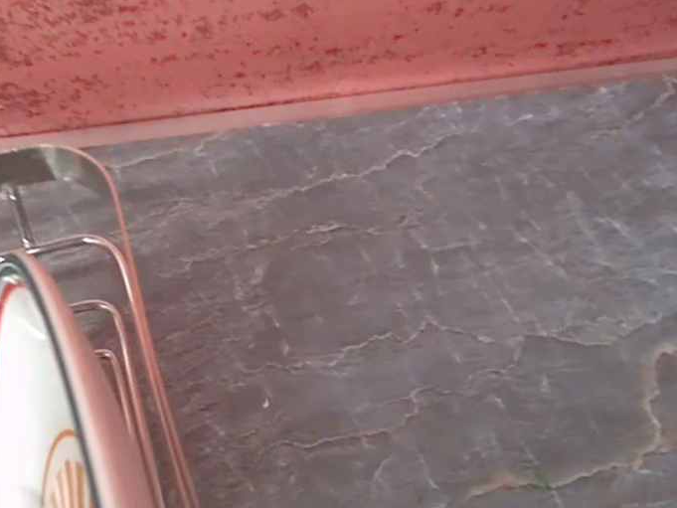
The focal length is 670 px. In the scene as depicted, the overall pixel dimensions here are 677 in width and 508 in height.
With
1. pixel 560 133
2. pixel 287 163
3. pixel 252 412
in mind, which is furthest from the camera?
pixel 560 133

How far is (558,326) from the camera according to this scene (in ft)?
1.024

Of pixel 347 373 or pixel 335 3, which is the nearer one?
pixel 347 373

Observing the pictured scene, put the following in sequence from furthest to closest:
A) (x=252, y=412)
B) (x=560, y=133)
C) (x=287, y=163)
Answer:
(x=560, y=133), (x=287, y=163), (x=252, y=412)

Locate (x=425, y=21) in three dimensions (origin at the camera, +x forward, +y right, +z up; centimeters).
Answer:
(37.3, 3.8, 10.8)

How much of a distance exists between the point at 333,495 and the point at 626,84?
261 millimetres

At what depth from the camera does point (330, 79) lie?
388 millimetres

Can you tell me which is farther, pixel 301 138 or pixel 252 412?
pixel 301 138

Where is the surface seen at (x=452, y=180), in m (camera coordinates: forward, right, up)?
(0.349, 0.049, 0.031)

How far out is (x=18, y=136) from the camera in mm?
346

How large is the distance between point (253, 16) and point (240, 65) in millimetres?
29

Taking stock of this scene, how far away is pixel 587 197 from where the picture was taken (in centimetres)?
35.4

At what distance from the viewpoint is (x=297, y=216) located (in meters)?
0.323

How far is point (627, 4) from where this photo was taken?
0.409 metres

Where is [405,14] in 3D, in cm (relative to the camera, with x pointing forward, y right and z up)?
(36.6, 2.8, 11.0)

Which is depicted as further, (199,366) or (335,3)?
(335,3)

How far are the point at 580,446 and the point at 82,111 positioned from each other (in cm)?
27.8

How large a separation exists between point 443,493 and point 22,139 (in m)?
0.267

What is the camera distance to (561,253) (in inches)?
13.15

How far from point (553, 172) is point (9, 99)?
0.273 metres

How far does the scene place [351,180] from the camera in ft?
1.115

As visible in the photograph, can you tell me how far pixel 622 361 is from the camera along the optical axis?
30.7 cm
